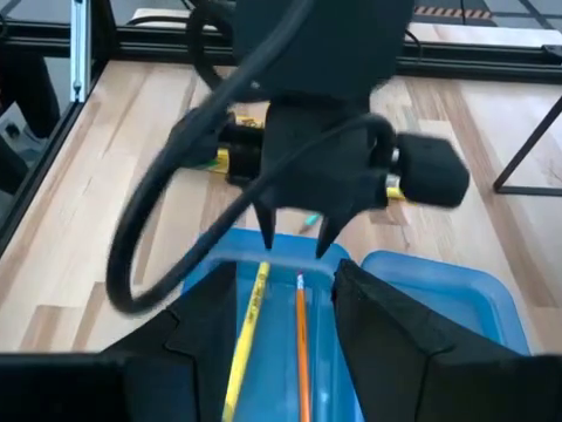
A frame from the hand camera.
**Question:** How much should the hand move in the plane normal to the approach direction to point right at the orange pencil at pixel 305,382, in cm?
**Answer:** Shift 3 centimetres right and 17 centimetres down.

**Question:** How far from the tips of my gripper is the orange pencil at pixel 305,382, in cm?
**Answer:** I'd put it at 22 centimetres.

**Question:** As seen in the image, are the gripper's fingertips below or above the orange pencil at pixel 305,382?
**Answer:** In the image, the gripper's fingertips are above the orange pencil at pixel 305,382.

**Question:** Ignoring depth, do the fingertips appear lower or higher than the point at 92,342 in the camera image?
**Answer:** In the camera image, the fingertips appear higher than the point at 92,342.

